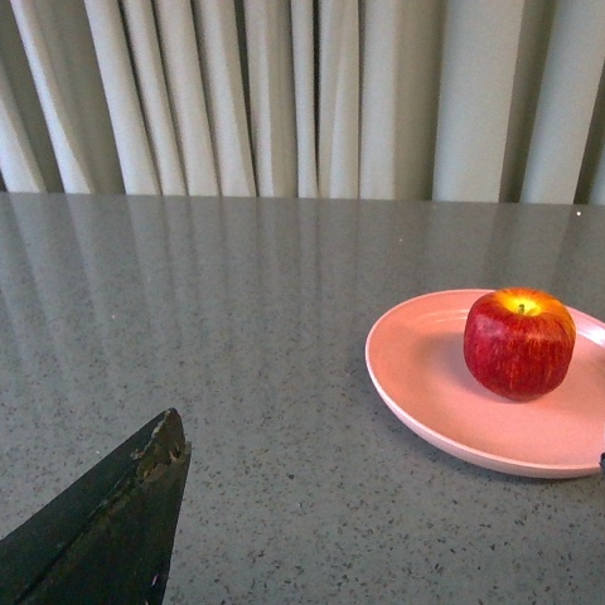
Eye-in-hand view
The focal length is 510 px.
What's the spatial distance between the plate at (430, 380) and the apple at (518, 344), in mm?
77 millimetres.
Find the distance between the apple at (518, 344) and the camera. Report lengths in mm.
302 millimetres.
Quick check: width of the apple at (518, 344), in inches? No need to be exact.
3 inches.
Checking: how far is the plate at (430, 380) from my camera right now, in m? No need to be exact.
0.36 metres.
